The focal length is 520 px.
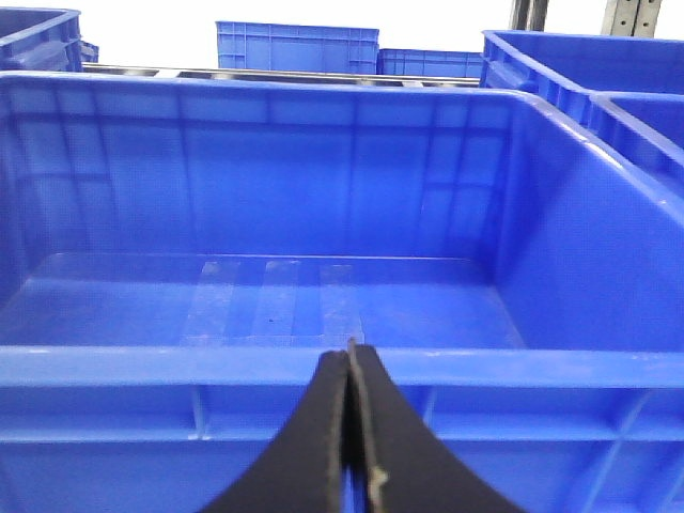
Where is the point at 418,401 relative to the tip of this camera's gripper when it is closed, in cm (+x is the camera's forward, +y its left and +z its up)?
(4.2, -2.1, -1.5)

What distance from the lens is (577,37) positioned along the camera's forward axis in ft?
2.365

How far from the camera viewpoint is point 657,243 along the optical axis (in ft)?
0.844

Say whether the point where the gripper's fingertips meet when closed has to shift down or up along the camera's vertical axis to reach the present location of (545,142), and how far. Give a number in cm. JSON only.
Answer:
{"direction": "up", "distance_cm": 10.4}

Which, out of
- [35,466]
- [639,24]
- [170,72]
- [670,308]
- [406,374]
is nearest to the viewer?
[406,374]

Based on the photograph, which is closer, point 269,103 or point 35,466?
point 35,466

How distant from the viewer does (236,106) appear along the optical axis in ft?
1.364

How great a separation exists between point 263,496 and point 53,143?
0.437m

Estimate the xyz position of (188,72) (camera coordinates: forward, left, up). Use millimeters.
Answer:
(1063, 301, 345)

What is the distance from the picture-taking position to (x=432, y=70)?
1.764 m

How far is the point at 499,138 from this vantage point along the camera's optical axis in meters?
0.441

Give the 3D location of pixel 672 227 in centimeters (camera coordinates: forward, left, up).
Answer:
(24.7, -15.5, 0.8)

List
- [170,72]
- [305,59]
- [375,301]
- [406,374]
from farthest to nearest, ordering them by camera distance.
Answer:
1. [305,59]
2. [170,72]
3. [375,301]
4. [406,374]

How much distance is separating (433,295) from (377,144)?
137 millimetres

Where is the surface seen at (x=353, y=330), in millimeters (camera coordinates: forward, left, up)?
(412, -11, -68)

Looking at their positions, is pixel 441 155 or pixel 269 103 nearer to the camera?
pixel 269 103

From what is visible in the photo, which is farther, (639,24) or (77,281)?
(639,24)

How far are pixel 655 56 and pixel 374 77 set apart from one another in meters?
0.537

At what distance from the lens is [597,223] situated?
12.19 inches

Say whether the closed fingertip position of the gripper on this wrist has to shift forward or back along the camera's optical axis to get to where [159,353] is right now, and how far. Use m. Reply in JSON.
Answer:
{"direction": "forward", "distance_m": 0.033}

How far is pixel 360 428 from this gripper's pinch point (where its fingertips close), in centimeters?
3.1

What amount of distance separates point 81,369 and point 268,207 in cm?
32.7

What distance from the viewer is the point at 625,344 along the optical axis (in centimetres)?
27.9

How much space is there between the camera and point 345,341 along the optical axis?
40.1cm

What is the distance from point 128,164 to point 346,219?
0.622 ft

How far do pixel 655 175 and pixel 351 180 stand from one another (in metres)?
0.224

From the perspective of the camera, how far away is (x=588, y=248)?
31.9 centimetres
